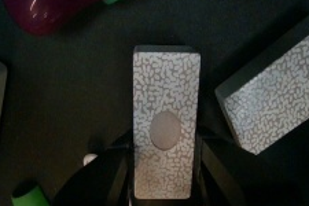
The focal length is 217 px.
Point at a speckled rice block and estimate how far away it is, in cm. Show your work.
Position in the image: (162, 121)
Edges: (133, 122), (195, 122)
Apparent size = 195 − 133 = 62 px
Physical size ≈ 3.5 cm
Distance = focal length × physical size ÷ apparent size = 217 × 3.5 ÷ 62 = 12.2 cm
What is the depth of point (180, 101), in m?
0.121
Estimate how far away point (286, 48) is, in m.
0.125
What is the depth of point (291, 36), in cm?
13.0
